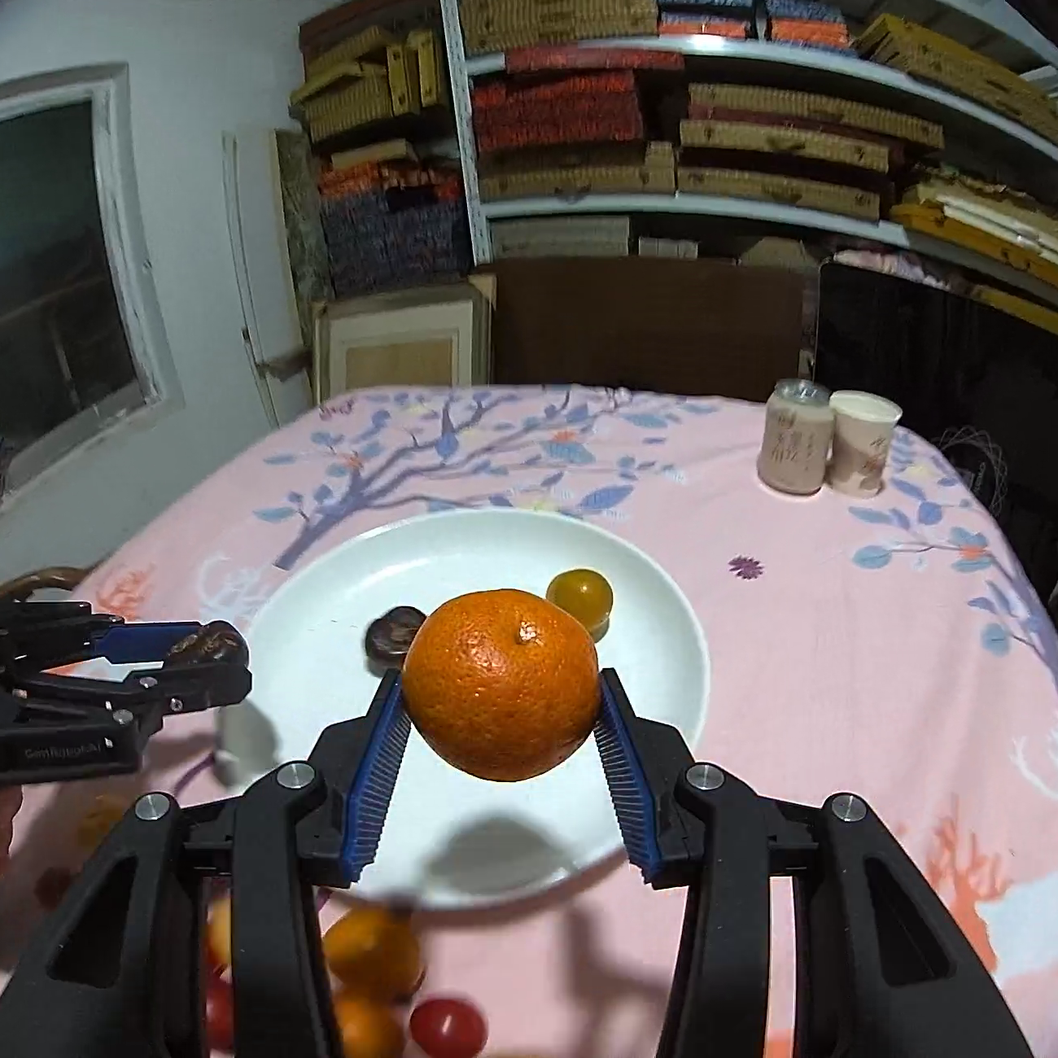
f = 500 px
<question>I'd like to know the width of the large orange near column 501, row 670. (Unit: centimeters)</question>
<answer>4.3 centimeters.</answer>
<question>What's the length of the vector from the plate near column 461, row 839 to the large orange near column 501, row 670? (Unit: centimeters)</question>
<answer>13.7 centimeters.</answer>
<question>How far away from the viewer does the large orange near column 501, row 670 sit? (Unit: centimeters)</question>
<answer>10.0 centimeters.</answer>
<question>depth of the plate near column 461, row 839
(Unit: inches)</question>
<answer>7.6 inches.</answer>
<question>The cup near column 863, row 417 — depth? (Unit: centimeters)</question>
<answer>33.9 centimeters.</answer>
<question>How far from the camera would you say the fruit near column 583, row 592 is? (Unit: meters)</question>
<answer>0.265 meters.</answer>
